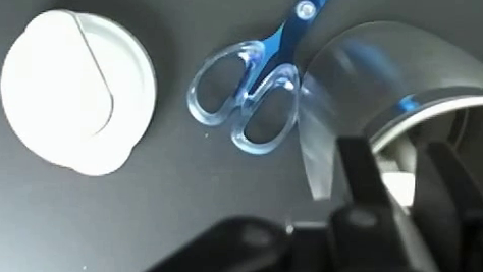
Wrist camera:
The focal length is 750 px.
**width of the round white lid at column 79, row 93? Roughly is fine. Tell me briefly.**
Best guess: 88 mm.

